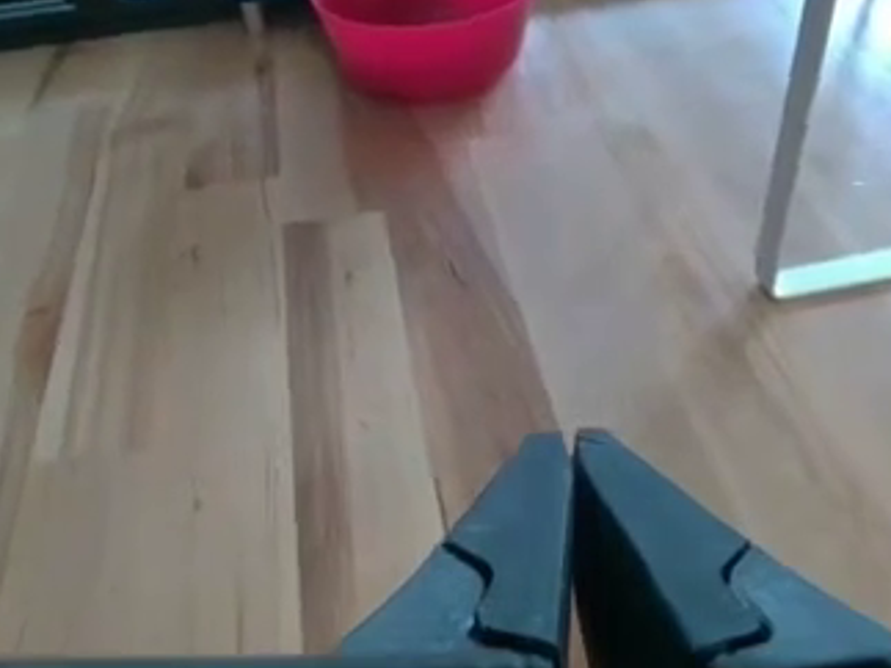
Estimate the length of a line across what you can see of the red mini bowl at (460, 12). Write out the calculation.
Real size ≈ 9.9 cm
Edge pixels: (330, 35), (531, 1)
Apparent size = √((531 - 330)² + (35 - 1)²) = 204 px
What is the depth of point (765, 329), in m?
0.33
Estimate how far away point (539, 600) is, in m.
0.07
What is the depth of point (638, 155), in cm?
42.0
